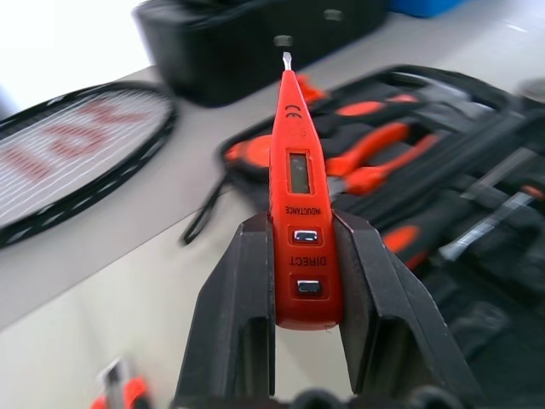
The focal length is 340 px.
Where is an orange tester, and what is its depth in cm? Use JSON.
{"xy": [307, 280], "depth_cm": 7.9}
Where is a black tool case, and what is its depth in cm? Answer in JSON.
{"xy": [196, 40], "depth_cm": 36.5}
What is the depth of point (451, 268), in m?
0.193
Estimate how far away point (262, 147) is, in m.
0.273
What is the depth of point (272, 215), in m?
0.090
